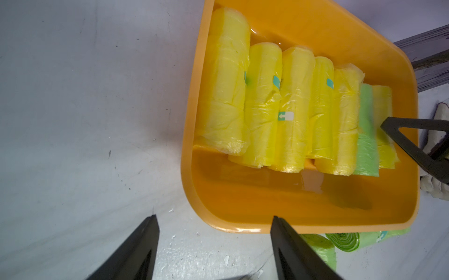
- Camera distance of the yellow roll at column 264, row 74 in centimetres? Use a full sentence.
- The yellow roll at column 264, row 74 appears at a camera distance of 17.2 cm.
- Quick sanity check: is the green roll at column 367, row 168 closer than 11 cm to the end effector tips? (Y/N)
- N.
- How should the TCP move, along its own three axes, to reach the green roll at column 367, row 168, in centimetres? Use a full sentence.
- Measured from the fingertips in the gripper's own frame, the green roll at column 367, row 168 lies 20.8 cm to the right, 4.9 cm down and 11.9 cm forward.
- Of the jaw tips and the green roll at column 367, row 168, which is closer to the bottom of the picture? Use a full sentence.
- The jaw tips are nearer the bottom of the picture than the green roll at column 367, row 168.
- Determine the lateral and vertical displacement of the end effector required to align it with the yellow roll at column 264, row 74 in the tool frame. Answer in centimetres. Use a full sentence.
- Aligning the claw with the yellow roll at column 264, row 74 in gripper coordinates takes 4.7 cm to the right and 6.9 cm up.
